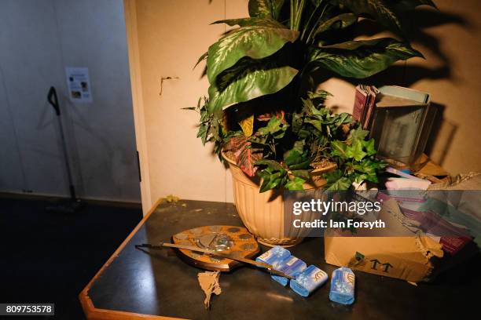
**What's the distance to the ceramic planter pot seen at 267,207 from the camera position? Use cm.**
I'd say 117.8 centimeters.

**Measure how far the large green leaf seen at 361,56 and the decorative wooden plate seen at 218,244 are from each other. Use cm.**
Somewhere around 74.2 centimeters.

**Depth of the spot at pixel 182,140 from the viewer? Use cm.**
Looks like 155.1 centimeters.

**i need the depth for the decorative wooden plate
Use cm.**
It's roughly 123.9 centimeters from the lens.

